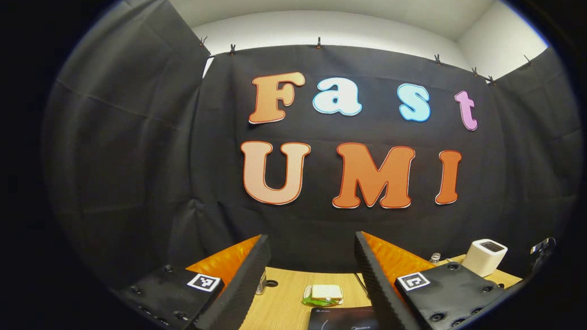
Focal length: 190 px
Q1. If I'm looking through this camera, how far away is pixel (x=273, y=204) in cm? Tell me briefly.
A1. The estimated depth of pixel (x=273, y=204) from the camera is 76.1 centimeters.

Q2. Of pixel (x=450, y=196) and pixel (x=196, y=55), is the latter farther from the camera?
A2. yes

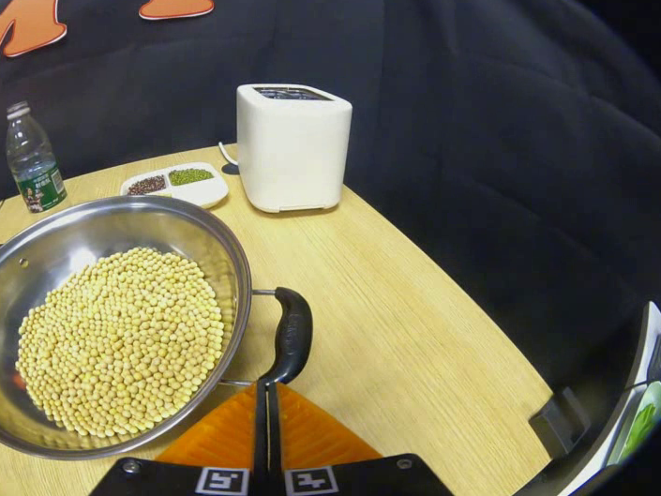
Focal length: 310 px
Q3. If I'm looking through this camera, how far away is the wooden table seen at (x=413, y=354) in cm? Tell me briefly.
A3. The estimated depth of the wooden table seen at (x=413, y=354) from the camera is 22.5 centimeters.

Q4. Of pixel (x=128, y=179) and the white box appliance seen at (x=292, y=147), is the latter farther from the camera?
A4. no

